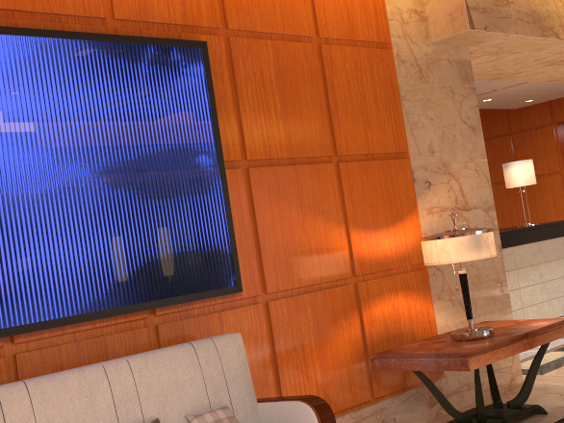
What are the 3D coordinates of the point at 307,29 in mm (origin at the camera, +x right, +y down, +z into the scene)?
(167, -1196, 5574)

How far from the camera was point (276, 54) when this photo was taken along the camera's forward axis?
17.5ft

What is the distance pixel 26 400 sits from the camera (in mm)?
3646

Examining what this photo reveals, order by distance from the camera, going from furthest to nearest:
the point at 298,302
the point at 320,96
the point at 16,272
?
the point at 320,96, the point at 298,302, the point at 16,272

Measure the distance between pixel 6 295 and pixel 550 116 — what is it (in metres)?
11.7

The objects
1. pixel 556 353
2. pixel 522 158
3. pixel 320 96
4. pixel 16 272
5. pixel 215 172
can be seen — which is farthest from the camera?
pixel 522 158

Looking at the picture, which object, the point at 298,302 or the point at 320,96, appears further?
the point at 320,96

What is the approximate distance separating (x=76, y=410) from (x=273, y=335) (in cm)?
152

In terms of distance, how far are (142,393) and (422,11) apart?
3.91 meters

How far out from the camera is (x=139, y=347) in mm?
4376

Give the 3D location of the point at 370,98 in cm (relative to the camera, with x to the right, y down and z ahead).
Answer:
(61, -79, 592)

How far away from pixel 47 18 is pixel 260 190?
159 centimetres

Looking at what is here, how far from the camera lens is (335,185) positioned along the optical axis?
5.56 meters

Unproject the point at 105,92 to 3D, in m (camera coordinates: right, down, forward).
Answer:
(-0.91, -0.61, 4.37)

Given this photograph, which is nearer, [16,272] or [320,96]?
[16,272]

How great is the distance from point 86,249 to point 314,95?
2024 millimetres

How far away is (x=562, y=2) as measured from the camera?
7.40m

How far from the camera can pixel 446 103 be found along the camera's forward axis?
662cm

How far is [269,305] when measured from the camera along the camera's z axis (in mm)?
5028

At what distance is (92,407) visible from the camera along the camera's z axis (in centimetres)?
383

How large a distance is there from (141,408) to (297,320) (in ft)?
4.67

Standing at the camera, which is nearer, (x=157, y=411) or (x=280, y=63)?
(x=157, y=411)

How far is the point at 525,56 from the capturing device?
25.5ft
